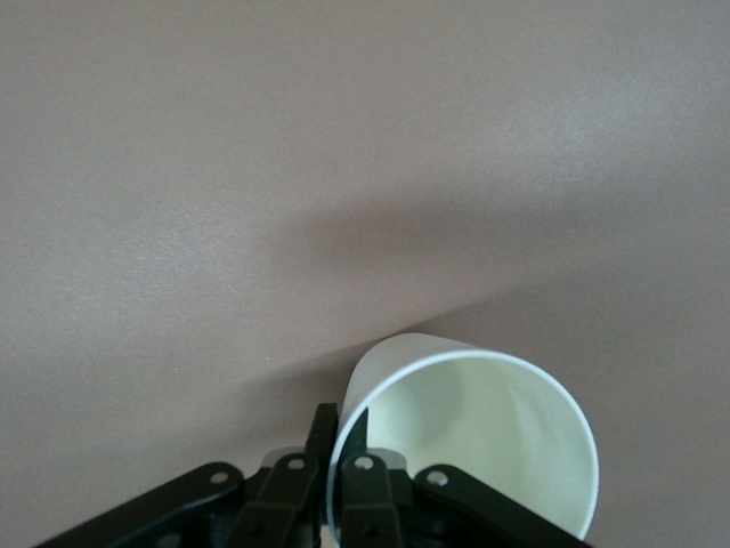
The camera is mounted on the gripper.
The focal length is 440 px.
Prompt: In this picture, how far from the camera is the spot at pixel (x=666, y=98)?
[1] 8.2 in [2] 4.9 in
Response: 1

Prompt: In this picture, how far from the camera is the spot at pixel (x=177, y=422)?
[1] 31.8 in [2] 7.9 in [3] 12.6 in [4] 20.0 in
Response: 2

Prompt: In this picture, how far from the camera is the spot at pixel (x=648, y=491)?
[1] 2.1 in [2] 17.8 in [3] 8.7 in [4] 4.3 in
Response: 3

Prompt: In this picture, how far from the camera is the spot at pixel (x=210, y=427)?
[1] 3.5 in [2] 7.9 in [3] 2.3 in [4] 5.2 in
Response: 2

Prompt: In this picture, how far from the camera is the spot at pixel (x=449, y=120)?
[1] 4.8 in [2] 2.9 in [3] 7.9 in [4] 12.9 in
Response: 3

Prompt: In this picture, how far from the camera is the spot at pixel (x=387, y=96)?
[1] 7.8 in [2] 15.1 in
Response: 1

